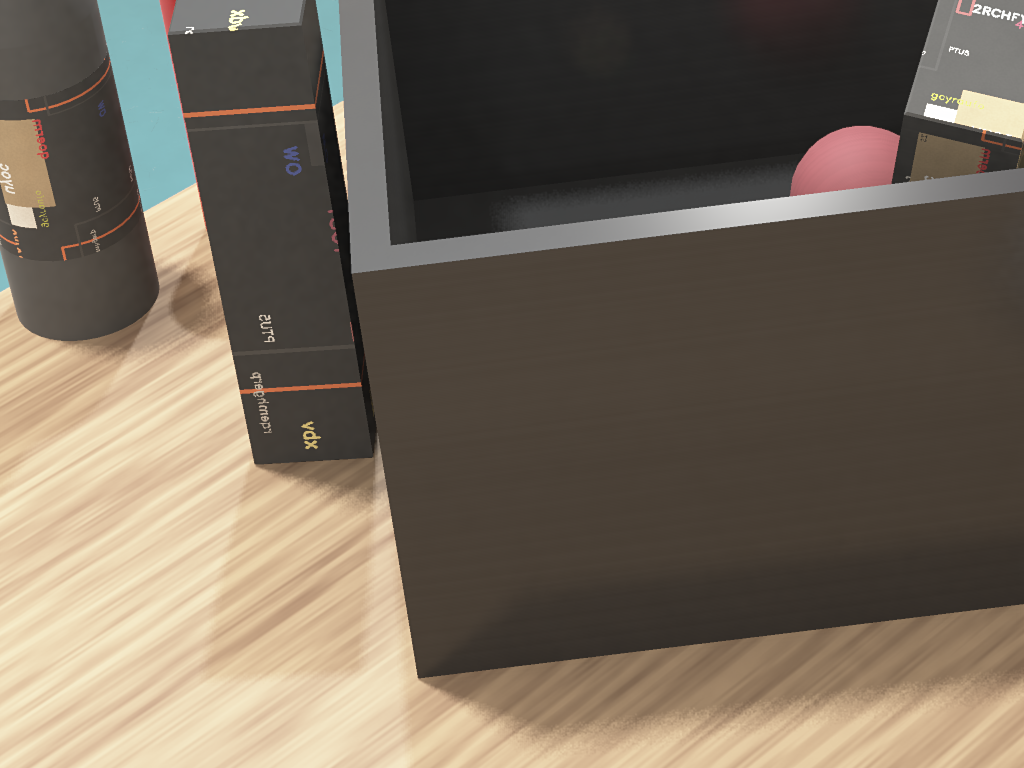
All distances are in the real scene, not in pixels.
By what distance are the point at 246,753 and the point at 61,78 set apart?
0.282 meters

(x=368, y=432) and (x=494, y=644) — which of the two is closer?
(x=494, y=644)

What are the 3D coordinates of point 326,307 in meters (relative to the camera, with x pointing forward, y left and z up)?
(0.944, 0.067, 0.028)

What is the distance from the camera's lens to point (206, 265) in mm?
1099

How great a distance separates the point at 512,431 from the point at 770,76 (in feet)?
1.047

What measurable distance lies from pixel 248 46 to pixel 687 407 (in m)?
0.194

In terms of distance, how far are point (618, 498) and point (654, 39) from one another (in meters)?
0.291

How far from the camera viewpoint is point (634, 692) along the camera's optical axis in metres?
0.876

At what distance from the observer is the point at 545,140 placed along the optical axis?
3.618ft

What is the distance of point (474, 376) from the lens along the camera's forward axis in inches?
32.04

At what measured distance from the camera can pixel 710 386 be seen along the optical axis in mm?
823

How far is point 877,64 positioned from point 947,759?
0.359 m

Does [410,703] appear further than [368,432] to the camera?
No

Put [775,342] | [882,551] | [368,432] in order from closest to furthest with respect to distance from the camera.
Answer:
[775,342]
[882,551]
[368,432]

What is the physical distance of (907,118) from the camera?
0.845m

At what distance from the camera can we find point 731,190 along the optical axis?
110.0 cm

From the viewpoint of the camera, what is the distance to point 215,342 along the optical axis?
1.055m

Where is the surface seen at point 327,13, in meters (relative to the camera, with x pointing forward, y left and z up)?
(3.165, 0.223, 0.448)

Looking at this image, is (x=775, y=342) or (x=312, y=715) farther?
(x=312, y=715)

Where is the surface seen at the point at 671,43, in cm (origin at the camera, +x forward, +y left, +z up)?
(107.9, -6.6, 14.0)

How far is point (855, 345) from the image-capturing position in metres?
0.818

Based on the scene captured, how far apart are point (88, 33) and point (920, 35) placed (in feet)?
1.125

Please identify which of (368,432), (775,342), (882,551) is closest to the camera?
(775,342)
